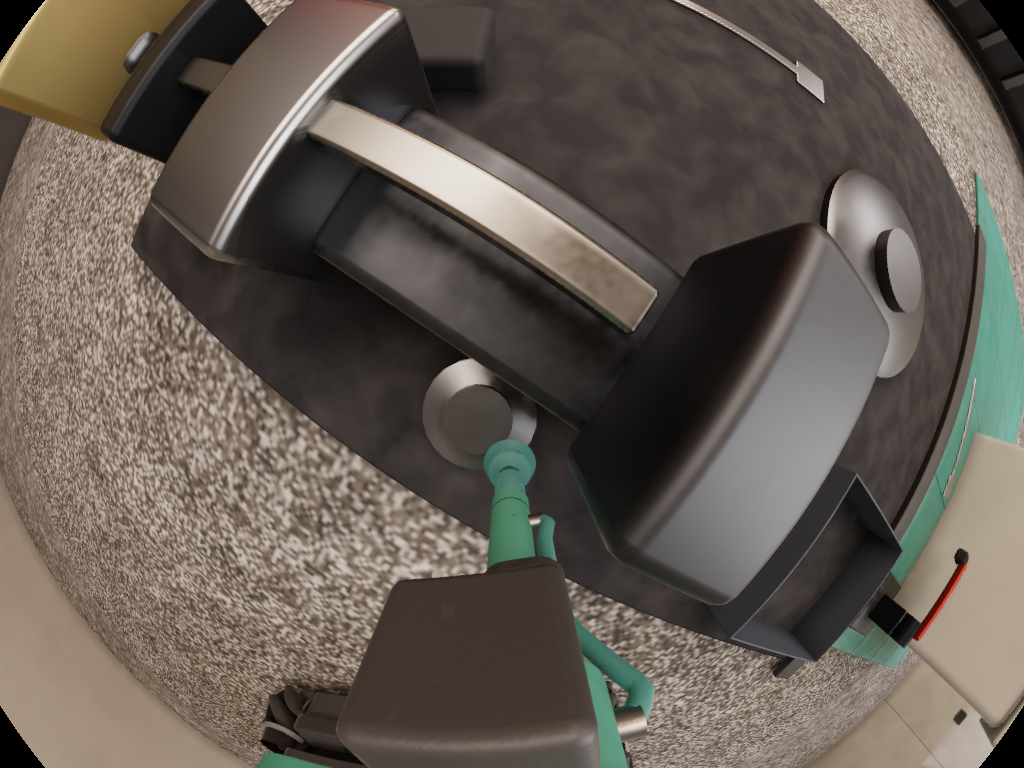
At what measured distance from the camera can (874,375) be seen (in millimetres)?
104

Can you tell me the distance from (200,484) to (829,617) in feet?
2.803

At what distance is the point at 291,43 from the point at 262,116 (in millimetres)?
50

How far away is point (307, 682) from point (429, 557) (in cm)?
37.1

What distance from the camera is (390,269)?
199mm

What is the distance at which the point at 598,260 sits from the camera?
0.450 ft

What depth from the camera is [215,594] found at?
337 millimetres

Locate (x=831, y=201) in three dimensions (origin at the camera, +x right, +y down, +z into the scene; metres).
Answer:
(0.342, -0.195, 0.248)

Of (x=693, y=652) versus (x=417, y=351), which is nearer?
(x=417, y=351)

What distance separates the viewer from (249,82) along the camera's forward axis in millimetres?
107

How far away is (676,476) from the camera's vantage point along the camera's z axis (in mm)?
110

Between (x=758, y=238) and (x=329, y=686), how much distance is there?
2.246 feet

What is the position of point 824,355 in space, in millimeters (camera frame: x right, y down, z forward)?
(118, -11, 102)

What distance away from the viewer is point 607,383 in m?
0.210

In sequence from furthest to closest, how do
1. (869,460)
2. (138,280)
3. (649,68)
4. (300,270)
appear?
(869,460)
(138,280)
(649,68)
(300,270)

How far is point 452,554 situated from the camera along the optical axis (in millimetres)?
322

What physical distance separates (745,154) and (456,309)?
0.322 metres

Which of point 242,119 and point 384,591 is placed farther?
point 384,591

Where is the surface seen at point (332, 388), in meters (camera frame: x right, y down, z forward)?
(-0.152, 0.004, 0.284)

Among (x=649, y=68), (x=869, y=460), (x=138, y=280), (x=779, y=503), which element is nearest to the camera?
(x=779, y=503)

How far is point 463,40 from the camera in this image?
0.639ft

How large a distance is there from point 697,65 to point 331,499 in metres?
0.580

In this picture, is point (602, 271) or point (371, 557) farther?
point (371, 557)
